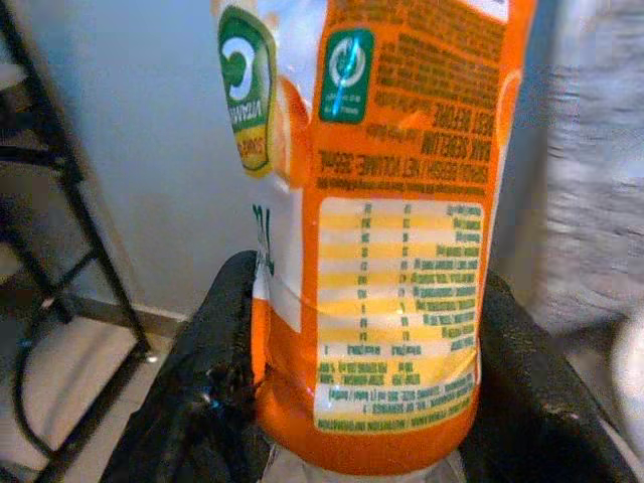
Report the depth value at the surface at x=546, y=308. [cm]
The camera is 34.4 cm from the surface at x=546, y=308.

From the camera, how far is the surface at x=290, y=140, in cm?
I'd estimate 5.8 cm.

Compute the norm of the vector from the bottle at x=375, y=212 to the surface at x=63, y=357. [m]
The distance is about 1.090 m.

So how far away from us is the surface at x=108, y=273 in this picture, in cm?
It's roughly 81.3 cm from the lens.

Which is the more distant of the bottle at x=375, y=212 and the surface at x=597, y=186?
The surface at x=597, y=186 is further away.

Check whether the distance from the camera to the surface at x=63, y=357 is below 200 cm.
yes

